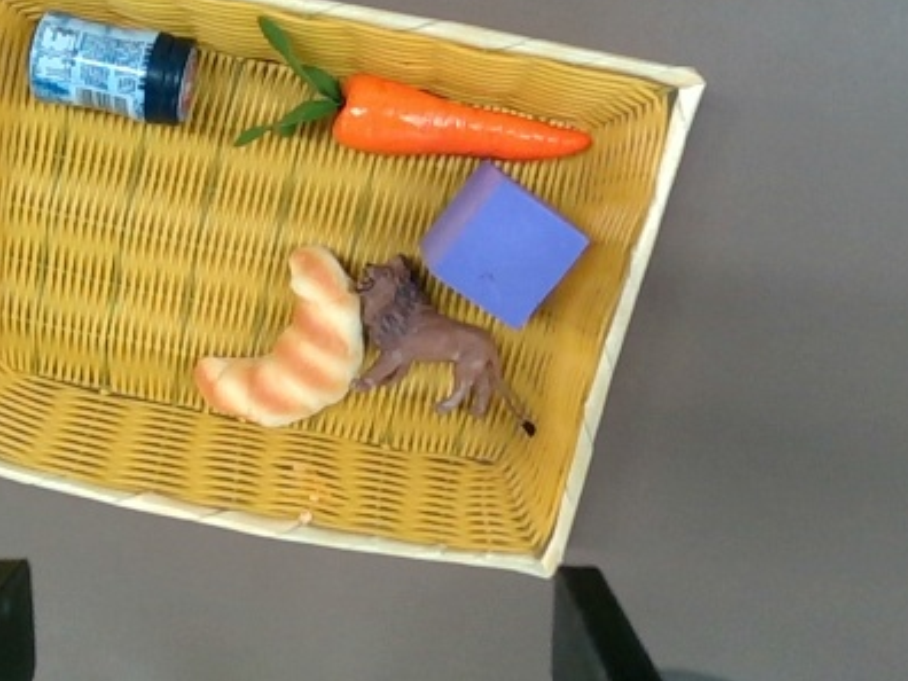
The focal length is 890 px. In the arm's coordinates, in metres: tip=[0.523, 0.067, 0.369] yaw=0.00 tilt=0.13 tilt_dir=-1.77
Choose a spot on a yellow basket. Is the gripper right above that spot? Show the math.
Yellow basket: at (88, 248)
Going straight down, the gripper lands at: (351, 215)
Offset right in the image ≈ -0.157 m
Offset up in the image ≈ -0.019 m
Image right, in the arm's axes = (cos(yaw), sin(yaw)) = (cos(0.00), sin(0.00)) = (1.000, 0.000)
Image up, in the arm's axes = (-sin(yaw), cos(yaw)) = (0.000, 1.000)
Move = offset right × image right + offset up × image up = -0.157 × (1.000, 0.000) + (-0.019) × (0.000, 1.000) = (-0.157, -0.019) m
New position = tip + move = (0.523, 0.067) + (-0.157, -0.019) = (0.366, 0.048) m
Distance to move = √((-0.157)² + (-0.019)²) = 0.158 m
Lined up (within 0.02 m)? 0.158 ≥ 0.02, so no
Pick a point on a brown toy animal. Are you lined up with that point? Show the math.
Brown toy animal: at (404, 322)
Going straight down, the gripper lands at: (351, 215)
Offset right in the image ≈ 0.030 m
Offset up in the image ≈ -0.056 m
Image right, in the arm's axes = (cos(yaw), sin(yaw)) = (cos(0.00), sin(0.00)) = (1.000, 0.000)
Image up, in the arm's axes = (-sin(yaw), cos(yaw)) = (0.000, 1.000)
Move = offset right × image right + offset up × image up = 0.030 × (1.000, 0.000) + (-0.056) × (0.000, 1.000) = (0.030, -0.056) m
New position = tip + move = (0.523, 0.067) + (0.030, -0.056) = (0.553, 0.011) m
Distance to move = √(0.030² + (-0.056)²) = 0.064 m
Lined up (within 0.02 m)? 0.064 ≥ 0.02, so no
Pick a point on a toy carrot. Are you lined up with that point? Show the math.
Toy carrot: at (384, 115)
Going straight down, the gripper lands at: (351, 215)
Offset right in the image ≈ 0.019 m
Offset up in the image ≈ 0.060 m
Image right, in the arm's axes = (cos(yaw), sin(yaw)) = (cos(0.00), sin(0.00)) = (1.000, 0.000)
Image up, in the arm's axes = (-sin(yaw), cos(yaw)) = (0.000, 1.000)
Move = offset right × image right + offset up × image up = 0.019 × (1.000, 0.000) + 0.060 × (0.000, 1.000) = (0.019, 0.060) m
New position = tip + move = (0.523, 0.067) + (0.019, 0.060) = (0.542, 0.127) m
Distance to move = √(0.019² + 0.060²) = 0.063 m
Lined up (within 0.02 m)? 0.063 ≥ 0.02, so no
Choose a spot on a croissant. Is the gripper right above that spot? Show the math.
Croissant: at (312, 363)
Going straight down, the gripper lands at: (351, 215)
Offset right in the image ≈ -0.022 m
Offset up in the image ≈ -0.079 m
Image right, in the arm's axes = (cos(yaw), sin(yaw)) = (cos(0.00), sin(0.00)) = (1.000, 0.000)
Image up, in the arm's axes = (-sin(yaw), cos(yaw)) = (0.000, 1.000)
Move = offset right × image right + offset up × image up = -0.022 × (1.000, 0.000) + (-0.079) × (0.000, 1.000) = (-0.022, -0.079) m
New position = tip + move = (0.523, 0.067) + (-0.022, -0.079) = (0.501, -0.012) m
Distance to move = √((-0.022)² + (-0.079)²) = 0.082 m
Lined up (within 0.02 m)? 0.082 ≥ 0.02, so no
